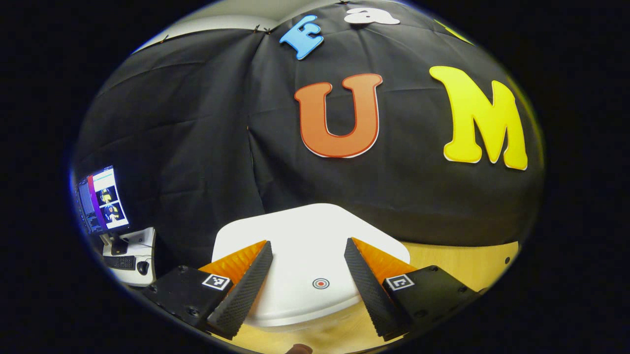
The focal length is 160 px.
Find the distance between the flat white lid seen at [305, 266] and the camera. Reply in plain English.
Depth: 5.3 in.
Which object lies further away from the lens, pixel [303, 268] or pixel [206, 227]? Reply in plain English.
Pixel [206, 227] is deeper.
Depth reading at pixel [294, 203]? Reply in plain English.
Estimated at 25.4 in.
